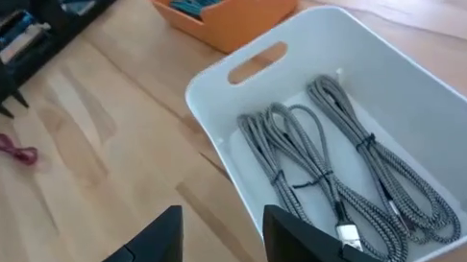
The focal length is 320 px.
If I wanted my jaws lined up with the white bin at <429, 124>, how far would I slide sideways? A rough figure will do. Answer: Right by 0.14 m
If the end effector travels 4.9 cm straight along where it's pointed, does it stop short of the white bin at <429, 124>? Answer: Yes
